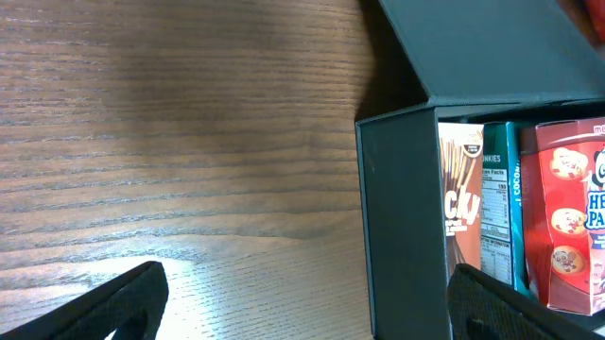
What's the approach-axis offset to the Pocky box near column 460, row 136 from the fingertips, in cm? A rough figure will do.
About 16cm

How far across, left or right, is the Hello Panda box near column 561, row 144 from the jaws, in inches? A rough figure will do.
7in right

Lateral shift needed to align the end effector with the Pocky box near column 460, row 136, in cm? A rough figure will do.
12cm right

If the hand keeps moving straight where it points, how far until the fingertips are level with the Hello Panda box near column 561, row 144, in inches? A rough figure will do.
About 5in

